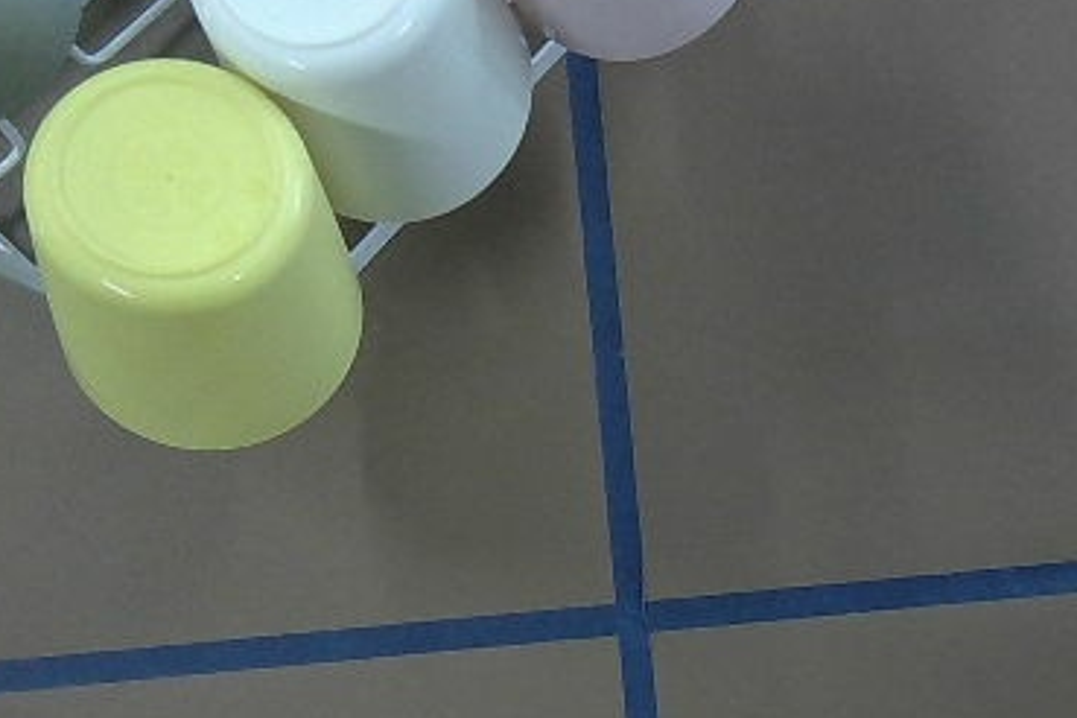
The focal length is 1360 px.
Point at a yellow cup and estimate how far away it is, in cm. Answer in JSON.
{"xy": [202, 281], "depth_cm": 27.9}
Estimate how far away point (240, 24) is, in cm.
28.2
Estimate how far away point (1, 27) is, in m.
0.34
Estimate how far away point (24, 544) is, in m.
0.43
